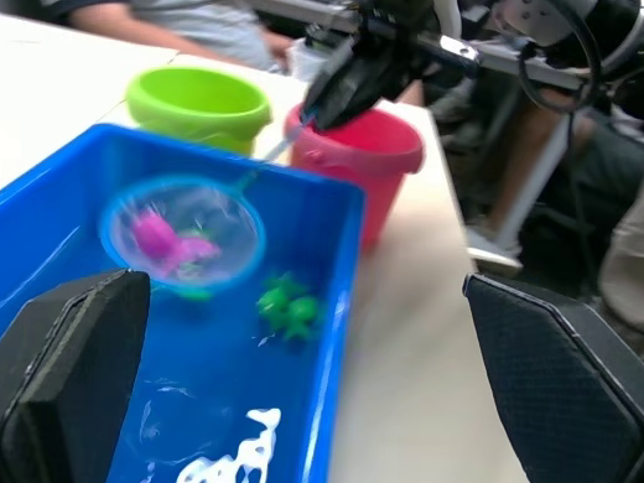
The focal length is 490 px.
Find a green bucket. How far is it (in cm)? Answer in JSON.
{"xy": [197, 99], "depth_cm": 43.7}
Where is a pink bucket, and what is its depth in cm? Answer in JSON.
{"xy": [368, 152], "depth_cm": 34.0}
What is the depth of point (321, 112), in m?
0.330
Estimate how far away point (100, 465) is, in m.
0.069
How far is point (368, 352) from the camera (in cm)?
31.3
